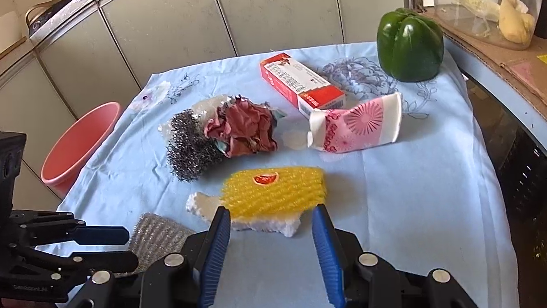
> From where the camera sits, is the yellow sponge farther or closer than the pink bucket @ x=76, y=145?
Closer.
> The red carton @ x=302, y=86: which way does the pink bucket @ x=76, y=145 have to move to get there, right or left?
Right.
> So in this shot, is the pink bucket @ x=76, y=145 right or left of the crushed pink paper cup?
Left.
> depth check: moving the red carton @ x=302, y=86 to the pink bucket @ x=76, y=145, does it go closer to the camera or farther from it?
Farther.
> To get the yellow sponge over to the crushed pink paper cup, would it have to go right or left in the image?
Right.
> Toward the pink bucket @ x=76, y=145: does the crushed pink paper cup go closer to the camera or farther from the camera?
Farther.
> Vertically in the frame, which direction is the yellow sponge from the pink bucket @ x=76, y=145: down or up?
Down.
